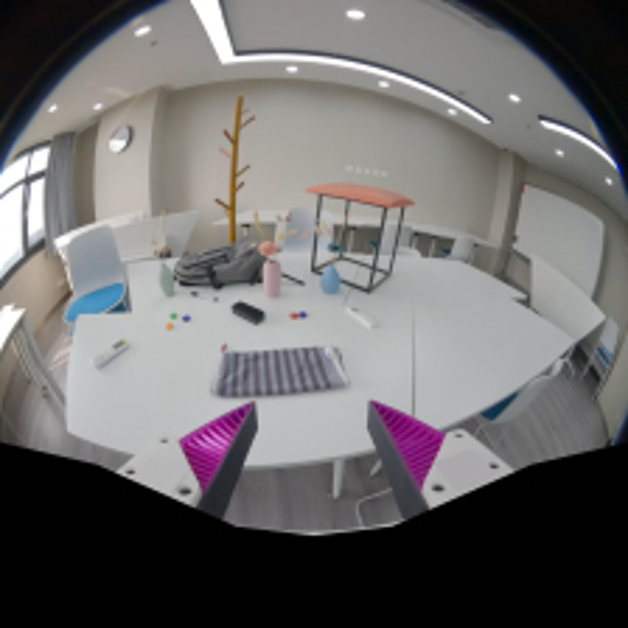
Prompt: How much length does the towel located at (284, 368) have? (Unit: centimetres) Round it.
Response: About 35 cm

Prompt: camera to the towel located at (284, 368) distance pls
(Unit: centimetres) Round it.
Response: About 67 cm

Prompt: I'm trying to tell which is farther from the camera, the wooden coat stand located at (234, 164) or the white table located at (421, 351).
Response: The wooden coat stand

Prompt: Calculate the distance from the wooden coat stand located at (234, 164) to the small red-framed table located at (360, 194). (Unit: centimetres) Round it.
Response: About 93 cm

